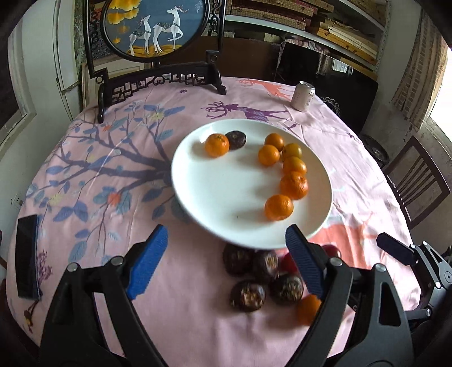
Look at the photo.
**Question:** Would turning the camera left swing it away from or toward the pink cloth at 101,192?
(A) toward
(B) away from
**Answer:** A

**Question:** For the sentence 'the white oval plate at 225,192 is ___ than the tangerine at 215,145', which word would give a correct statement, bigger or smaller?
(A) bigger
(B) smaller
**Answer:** A

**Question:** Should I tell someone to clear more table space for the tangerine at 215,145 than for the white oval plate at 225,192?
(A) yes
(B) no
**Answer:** B

